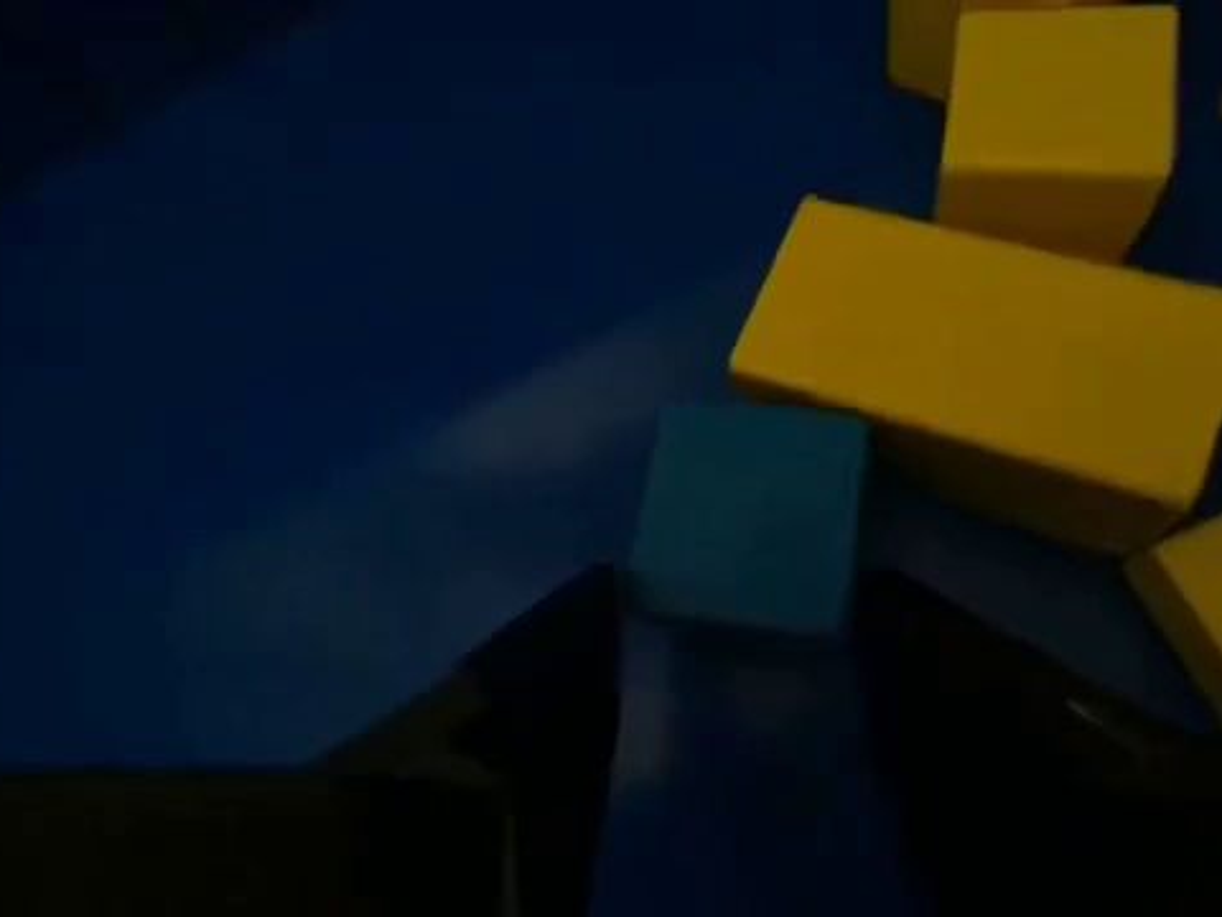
Q1. Should a person facing the camera turn left to look at the long yellow block seen at (986, 370)?
A1. Yes.

Q2. In this photo, which edge of the small blue block seen at (749, 518) faces toward the long yellow block seen at (986, 370): right or left?
A2. Right.

